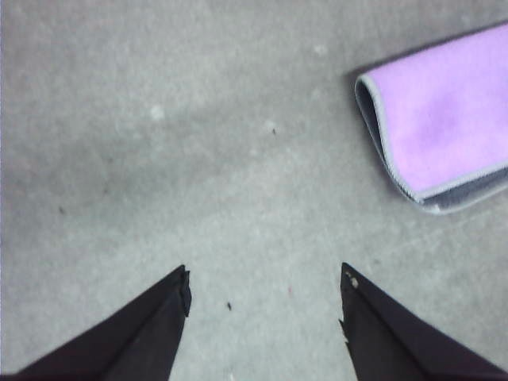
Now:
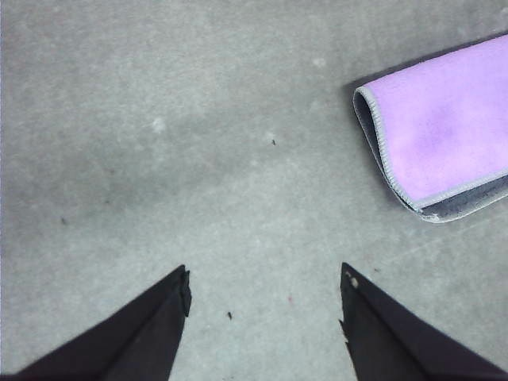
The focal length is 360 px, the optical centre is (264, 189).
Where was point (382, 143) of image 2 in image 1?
[383, 132]
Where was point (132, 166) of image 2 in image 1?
[130, 155]
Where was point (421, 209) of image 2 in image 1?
[423, 201]
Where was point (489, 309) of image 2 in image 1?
[489, 300]
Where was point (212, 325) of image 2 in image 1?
[211, 315]
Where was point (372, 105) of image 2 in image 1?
[374, 94]
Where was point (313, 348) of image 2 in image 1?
[312, 339]
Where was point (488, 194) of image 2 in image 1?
[489, 185]
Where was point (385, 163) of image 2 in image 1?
[386, 153]
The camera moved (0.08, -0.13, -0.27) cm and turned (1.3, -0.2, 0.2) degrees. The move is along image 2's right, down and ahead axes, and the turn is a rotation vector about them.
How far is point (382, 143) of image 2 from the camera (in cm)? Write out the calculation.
Same point in image 1: (383, 132)
Lens distortion: small
With the camera's turn undone = (383, 132) rotated by (-1.3, 0.2, -0.2) degrees = (384, 140)
Disparity in y = 140 − 143 = -3 px, too small to triangulate
Depth ≈ 26.2 cm
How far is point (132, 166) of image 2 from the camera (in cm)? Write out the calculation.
Same point in image 1: (130, 155)
Lens distortion: small
With the camera's turn undone = (130, 155) rotated by (-1.3, 0.2, -0.2) degrees = (132, 164)
Disparity in y = 164 − 166 = -2 px, too small to triangulate
Depth ≈ 24.5 cm
